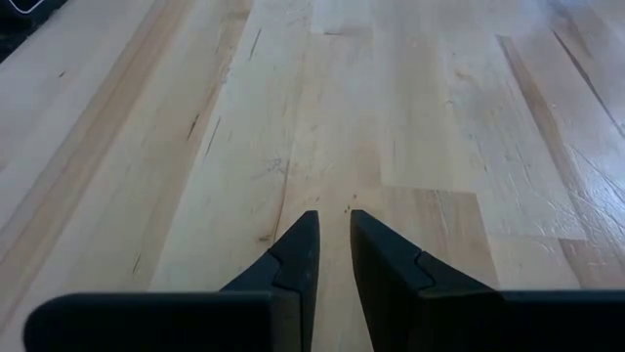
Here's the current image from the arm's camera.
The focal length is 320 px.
Let me know the depth of point (241, 58). Use a full sentence.
Answer: In this image, the depth of point (241, 58) is roughly 20.2 cm.
Quick one: depth of point (552, 107)? Use a full sentence.
Answer: Seen from the camera, point (552, 107) lies at a depth of 18.1 cm.
Report the point-to-point distance between point (246, 176) and point (241, 58). Use a full sentence.
Answer: The real-world distance between point (246, 176) and point (241, 58) is approximately 9.2 cm.
